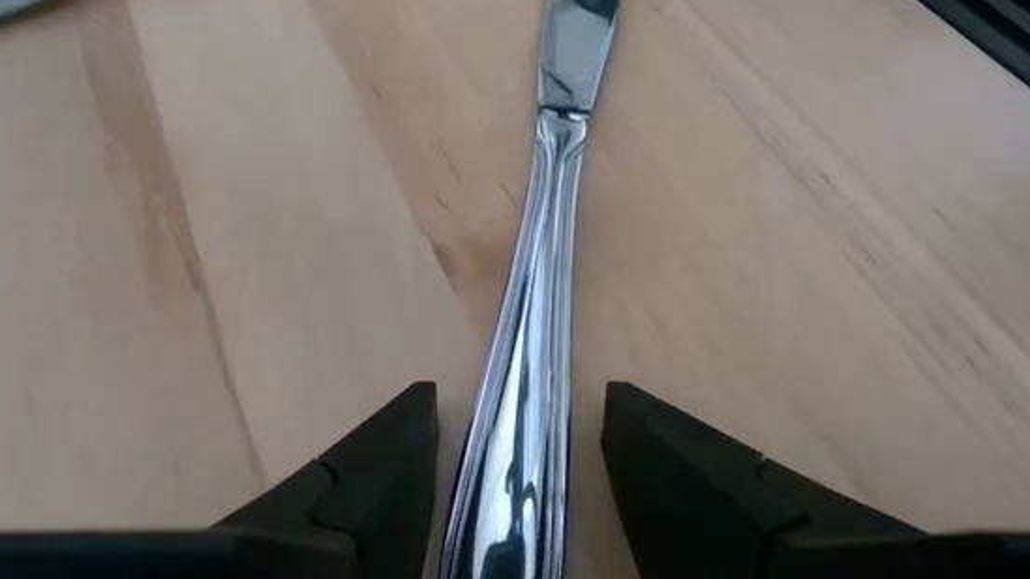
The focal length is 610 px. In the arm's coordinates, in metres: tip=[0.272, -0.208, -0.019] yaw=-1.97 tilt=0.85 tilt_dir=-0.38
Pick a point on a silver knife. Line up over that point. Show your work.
Silver knife: pixel (531, 358)
Where the gripper would land: (524, 415)
Gap right in the picture ≈ 0.001 m
Gap up in the picture ≈ 0.007 m
Picture right, in the arm's axes = (cos(yaw), sin(yaw)) = (cos(-1.97), sin(-1.97)) = (-0.389, -0.921)
Picture up, in the arm's axes = (-sin(yaw), cos(yaw)) = (0.921, -0.389)
Move = gap right × picture right + gap up × picture up = 0.001 × (-0.389, -0.921) + 0.007 × (0.921, -0.389) = (0.006, -0.004) m
Goal = tip + move = (0.272, -0.208) + (0.006, -0.004) = (0.278, -0.212) m
Length of the move = √(0.006² + (-0.004)²) = 0.007 m
Already lined up (within 0.02 m)? 0.007 < 0.02, so yes
